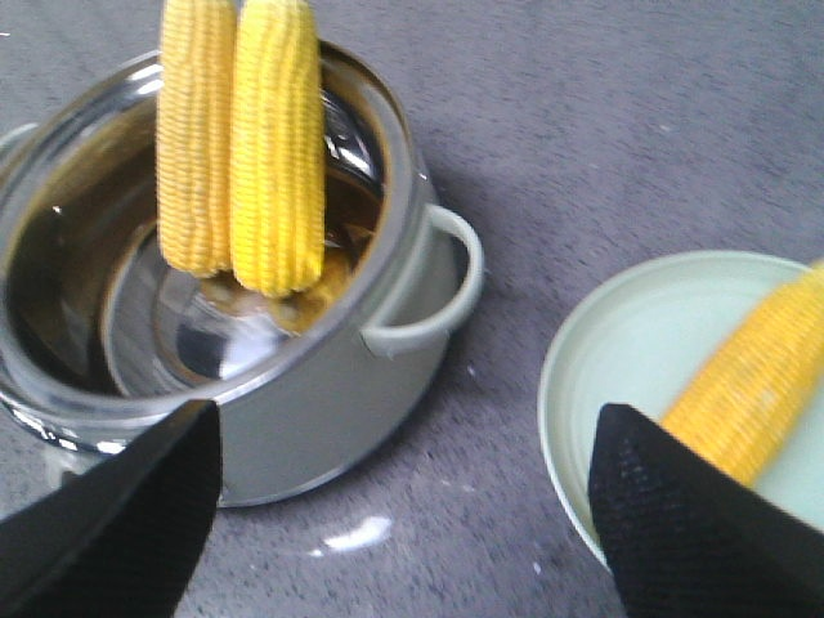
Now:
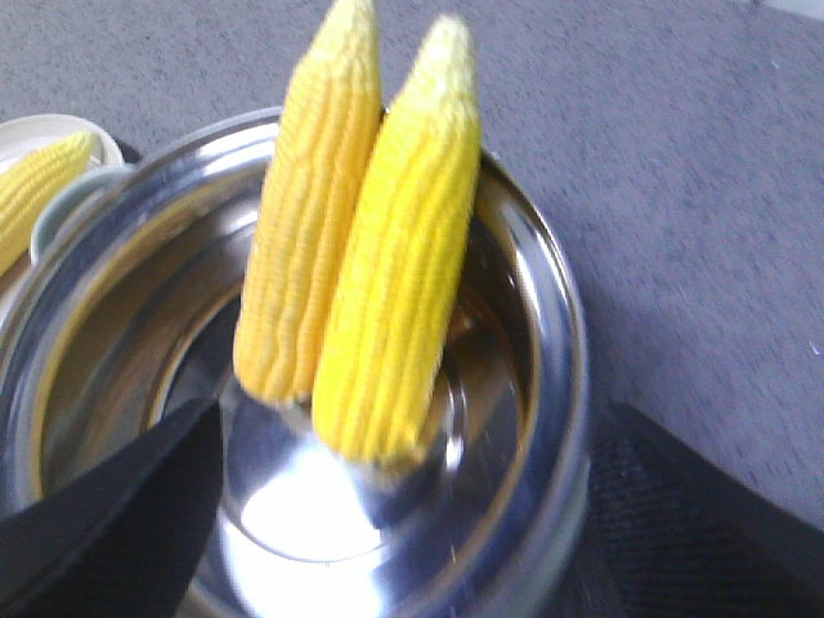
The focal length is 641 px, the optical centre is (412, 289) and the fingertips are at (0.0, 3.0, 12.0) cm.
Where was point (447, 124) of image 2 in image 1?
[285, 8]
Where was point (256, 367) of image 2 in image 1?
[181, 240]
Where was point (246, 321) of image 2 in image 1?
[165, 204]
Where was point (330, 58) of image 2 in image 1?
out of view
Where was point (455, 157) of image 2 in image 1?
[296, 31]
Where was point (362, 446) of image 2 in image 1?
[276, 275]
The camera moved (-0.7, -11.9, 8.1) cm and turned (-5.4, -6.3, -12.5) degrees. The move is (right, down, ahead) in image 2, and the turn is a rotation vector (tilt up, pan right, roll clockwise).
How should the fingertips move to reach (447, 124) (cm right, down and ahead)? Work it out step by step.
Match in image 1: (285, 8)
Lens distortion: small
Without the rotation = (285, 8) rotated by (5.4, 6.3, 12.5) degrees = (425, -78)
Shift in y = -78 − 124 = -202 px
Pixels from centre = -78 − 289 = -367 px
Depth = (focal length × move down − pixels from centre × move ahead) ÷ shift = (641 × (-11.9) − (-367) × 8.1) ÷ (-202) = (-7627.9 − (-2972.7)) ÷ (-202) = -4655.2 ÷ (-202) = 23.0 cm
Right of the camera = (x − centre x) × depth ÷ focal length = (447 − 412) × 23.0 ÷ 641 = 1.3 cm
Down from the camera = (y − centre y) × depth ÷ focal length = (124 − 289) × 23.0 ÷ 641 = -5.9 cm
From the fingertips = (right, down, depth) − fingertips = (1.3, -5.9, 23.0) − (0.0, 3.0, 12.0) = (1.3, -8.9, 11.0) cm
If I closed now, would that point be between the fingertips? no
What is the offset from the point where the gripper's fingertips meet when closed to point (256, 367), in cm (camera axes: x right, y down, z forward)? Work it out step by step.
Match in image 1: (181, 240)
Lens distortion: small
Without the rotation = (181, 240) rotated by (5.4, 6.3, 12.5) degrees = (277, 141)
Shift in y = 141 − 367 = -226 px
Pixels from centre = 141 − 289 = -148 px
Depth = (focal length × move down − pixels from centre × move ahead) ÷ shift = (641 × (-11.9) − (-148) × 8.1) ÷ (-226) = (-7627.9 − (-1198.8)) ÷ (-226) = -6429.1 ÷ (-226) = 28.4 cm
Right of the camera = (x − centre x) × depth ÷ focal length = (256 − 412) × 28.4 ÷ 641 = -6.9 cm
Down from the camera = (y − centre y) × depth ÷ focal length = (367 − 289) × 28.4 ÷ 641 = 3.5 cm
From the fingertips = (right, down, depth) − fingertips = (-6.9, 3.5, 28.4) − (0.0, 3.0, 12.0) = (-6.9, 0.5, 16.4) cm
If I closed now, would that point be between the fingertips? no
